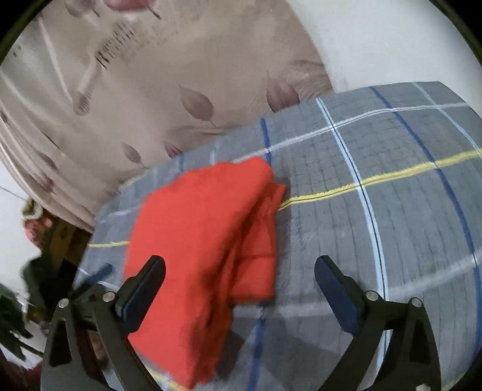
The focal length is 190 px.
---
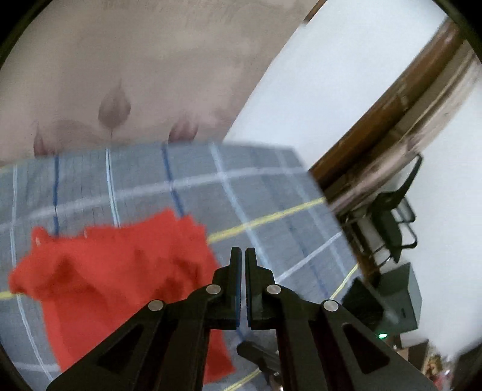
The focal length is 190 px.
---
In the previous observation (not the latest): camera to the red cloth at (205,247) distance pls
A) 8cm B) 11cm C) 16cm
C

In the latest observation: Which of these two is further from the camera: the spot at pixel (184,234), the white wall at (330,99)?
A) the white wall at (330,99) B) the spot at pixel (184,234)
A

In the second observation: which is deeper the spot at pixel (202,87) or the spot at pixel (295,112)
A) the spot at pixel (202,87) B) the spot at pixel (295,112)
B

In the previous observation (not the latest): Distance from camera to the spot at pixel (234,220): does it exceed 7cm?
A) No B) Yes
B

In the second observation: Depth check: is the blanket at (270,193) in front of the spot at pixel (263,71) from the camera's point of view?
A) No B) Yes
A

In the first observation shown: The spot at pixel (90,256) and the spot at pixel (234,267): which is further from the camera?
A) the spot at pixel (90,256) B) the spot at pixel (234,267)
A

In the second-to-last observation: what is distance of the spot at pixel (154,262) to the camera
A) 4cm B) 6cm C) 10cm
C

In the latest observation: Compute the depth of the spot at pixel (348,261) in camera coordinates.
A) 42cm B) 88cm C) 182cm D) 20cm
A

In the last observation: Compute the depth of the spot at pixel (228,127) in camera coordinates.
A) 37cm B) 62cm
A

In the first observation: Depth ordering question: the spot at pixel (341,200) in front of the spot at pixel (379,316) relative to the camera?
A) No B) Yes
A

